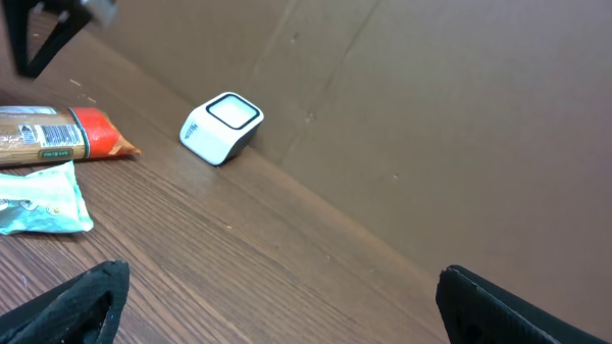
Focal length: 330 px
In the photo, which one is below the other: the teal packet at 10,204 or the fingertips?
In the photo, the fingertips are below the teal packet at 10,204.

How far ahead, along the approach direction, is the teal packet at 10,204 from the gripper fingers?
The gripper's remaining advance to be level with the teal packet at 10,204 is 14.7 centimeters.

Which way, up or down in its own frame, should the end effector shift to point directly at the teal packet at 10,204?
For pointing at the teal packet at 10,204, the required vertical shift in the gripper frame is down.

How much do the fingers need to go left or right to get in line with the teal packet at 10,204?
Measured sideways from the fingers, the position of the teal packet at 10,204 is 21.6 centimeters left.

